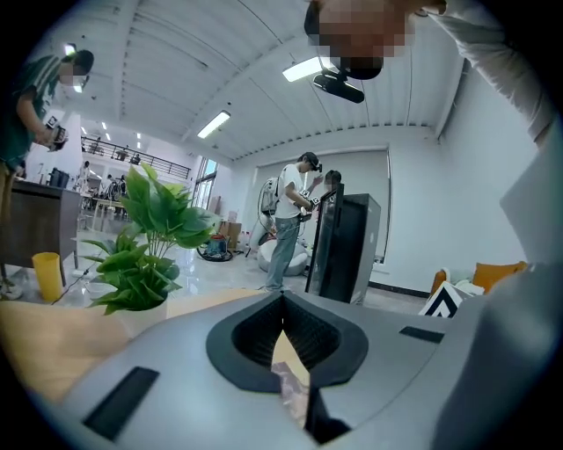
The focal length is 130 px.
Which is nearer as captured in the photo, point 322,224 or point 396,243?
point 322,224

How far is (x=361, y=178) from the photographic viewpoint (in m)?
2.203

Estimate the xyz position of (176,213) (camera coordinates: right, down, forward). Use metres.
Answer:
(-0.186, -0.024, 0.200)

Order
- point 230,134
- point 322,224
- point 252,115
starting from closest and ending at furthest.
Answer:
point 322,224, point 252,115, point 230,134

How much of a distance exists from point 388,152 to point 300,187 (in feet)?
7.166

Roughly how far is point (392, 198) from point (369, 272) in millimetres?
1597

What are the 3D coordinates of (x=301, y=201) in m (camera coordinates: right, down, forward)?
(0.186, -0.222, 1.161)

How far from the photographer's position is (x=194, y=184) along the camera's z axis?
15.842ft

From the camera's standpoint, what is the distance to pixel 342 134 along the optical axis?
219.9 centimetres

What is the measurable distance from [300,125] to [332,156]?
3.087 feet

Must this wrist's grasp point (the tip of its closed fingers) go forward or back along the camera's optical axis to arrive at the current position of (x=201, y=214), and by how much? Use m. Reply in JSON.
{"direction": "forward", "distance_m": 0.125}

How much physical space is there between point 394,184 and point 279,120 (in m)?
2.438

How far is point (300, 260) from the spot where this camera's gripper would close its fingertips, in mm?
2091

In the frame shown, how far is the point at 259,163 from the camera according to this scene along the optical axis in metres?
3.470

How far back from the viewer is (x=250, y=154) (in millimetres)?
3698

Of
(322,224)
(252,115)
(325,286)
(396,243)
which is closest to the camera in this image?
(325,286)

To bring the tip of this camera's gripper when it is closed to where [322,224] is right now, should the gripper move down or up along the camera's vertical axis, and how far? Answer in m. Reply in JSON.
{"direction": "up", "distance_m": 0.068}

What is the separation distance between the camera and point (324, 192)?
8.650ft

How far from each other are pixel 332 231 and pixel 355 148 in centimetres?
239.0

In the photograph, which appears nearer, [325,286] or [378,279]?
[325,286]

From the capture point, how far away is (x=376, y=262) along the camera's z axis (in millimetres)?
1888

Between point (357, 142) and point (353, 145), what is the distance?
100mm

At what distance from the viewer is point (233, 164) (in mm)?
4187

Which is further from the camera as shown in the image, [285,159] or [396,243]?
[285,159]

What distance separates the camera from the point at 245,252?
3066mm

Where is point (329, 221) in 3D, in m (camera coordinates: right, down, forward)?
(0.326, -0.030, 0.849)

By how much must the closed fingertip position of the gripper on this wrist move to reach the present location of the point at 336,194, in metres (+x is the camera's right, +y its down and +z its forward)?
(0.333, -0.247, 0.648)
